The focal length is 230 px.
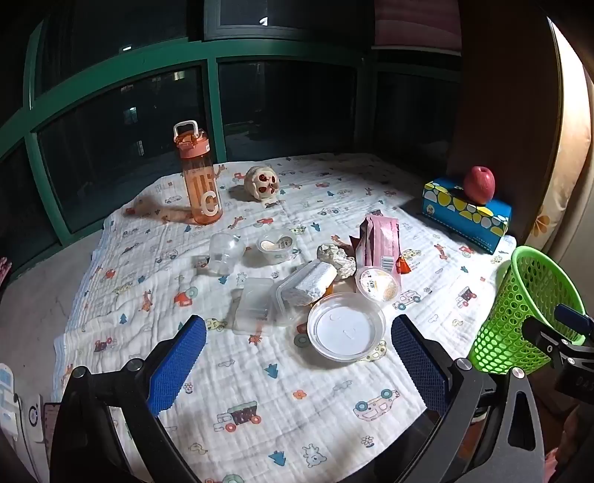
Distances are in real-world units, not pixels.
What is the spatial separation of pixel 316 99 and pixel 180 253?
706mm

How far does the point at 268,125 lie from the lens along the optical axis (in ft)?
2.253

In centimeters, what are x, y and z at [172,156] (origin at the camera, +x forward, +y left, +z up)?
(58.1, 37.8, 29.4)

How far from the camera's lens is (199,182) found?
1.433 feet

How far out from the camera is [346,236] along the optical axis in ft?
1.464

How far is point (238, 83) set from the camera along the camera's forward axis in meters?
0.547

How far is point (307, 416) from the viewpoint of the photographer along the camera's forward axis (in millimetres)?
198

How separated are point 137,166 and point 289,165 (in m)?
0.511

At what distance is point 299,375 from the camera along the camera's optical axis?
23.7 cm

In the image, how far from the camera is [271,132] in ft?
2.326

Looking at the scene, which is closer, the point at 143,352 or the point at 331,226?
the point at 143,352

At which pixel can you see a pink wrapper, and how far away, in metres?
[379,242], 0.340 metres

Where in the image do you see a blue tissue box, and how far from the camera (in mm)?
(464, 214), 399 mm

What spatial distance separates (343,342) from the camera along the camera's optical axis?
0.837 feet

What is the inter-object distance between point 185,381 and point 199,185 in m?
0.377

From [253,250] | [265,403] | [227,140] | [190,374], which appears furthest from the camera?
[227,140]

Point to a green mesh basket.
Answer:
[520,316]

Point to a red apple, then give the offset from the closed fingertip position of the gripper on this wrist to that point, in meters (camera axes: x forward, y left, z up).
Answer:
(479, 184), offset (0.222, -0.388, 0.179)

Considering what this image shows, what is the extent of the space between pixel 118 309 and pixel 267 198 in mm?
436

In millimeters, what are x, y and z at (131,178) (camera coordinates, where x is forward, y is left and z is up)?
(543, 506, 229)

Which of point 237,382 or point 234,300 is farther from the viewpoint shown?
point 234,300

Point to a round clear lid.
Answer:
(346, 327)

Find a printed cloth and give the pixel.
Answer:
(297, 409)
